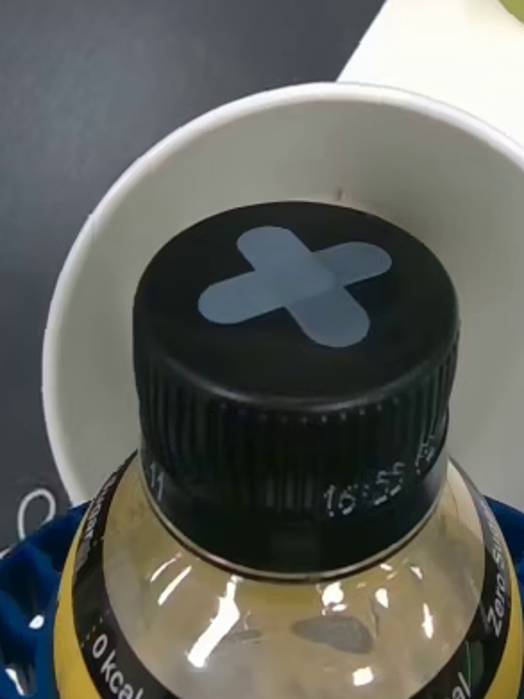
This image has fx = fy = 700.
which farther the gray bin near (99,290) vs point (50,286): point (50,286)
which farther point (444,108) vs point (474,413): point (474,413)
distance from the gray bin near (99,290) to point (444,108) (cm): 14.2
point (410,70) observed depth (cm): 44.1
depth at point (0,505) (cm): 132.6
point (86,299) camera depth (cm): 25.9
